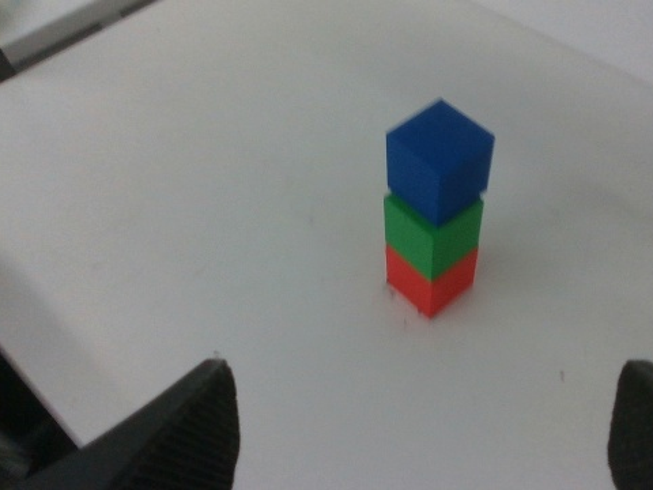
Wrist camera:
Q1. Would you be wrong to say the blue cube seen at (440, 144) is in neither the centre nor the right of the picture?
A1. yes

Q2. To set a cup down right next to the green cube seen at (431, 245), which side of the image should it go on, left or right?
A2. right

